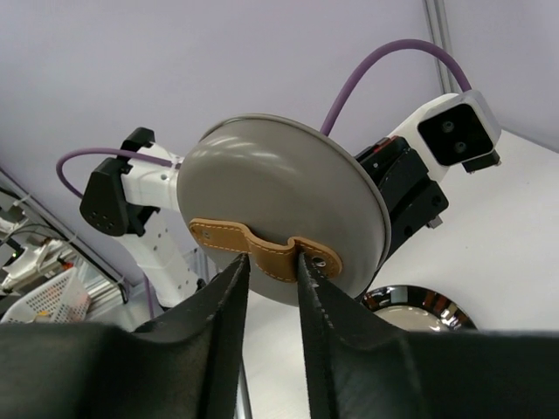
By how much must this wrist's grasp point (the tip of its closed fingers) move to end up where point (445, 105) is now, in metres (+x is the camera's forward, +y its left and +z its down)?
(0.089, -0.120, -0.096)

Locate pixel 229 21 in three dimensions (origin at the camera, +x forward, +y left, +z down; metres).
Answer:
(0.693, 0.102, -0.390)

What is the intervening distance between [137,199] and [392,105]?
2.322ft

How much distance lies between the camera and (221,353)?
7.6cm

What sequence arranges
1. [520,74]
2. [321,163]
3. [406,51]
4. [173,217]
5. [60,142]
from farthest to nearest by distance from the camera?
[173,217], [406,51], [60,142], [520,74], [321,163]

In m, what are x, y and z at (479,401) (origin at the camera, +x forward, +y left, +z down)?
(0.030, -0.018, 0.017)

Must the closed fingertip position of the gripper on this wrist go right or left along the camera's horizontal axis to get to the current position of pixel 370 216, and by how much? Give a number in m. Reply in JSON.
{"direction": "right", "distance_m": 0.040}

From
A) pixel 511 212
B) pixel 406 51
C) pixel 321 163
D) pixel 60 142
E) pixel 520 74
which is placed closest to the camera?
pixel 321 163

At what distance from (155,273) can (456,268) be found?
492 mm

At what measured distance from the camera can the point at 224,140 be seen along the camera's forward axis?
0.138 meters

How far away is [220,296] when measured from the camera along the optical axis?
95 millimetres

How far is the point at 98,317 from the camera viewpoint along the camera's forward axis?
37.16 inches

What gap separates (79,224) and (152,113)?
0.346m

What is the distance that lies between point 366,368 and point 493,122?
0.246 metres

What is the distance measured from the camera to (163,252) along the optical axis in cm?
52.0

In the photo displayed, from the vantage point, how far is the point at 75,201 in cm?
81.8

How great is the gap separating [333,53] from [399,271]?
502 millimetres

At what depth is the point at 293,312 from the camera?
0.656m

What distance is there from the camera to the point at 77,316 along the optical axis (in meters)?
0.930

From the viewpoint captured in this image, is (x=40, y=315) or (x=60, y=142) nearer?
(x=60, y=142)

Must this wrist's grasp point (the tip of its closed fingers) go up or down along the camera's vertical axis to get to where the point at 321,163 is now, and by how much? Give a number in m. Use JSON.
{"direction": "up", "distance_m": 0.038}

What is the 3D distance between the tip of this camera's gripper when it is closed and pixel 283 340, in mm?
516

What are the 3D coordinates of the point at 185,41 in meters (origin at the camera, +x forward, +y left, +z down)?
(0.694, 0.192, -0.350)

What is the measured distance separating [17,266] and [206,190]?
61.60 inches

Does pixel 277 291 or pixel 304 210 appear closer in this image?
pixel 304 210

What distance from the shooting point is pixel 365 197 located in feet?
0.439
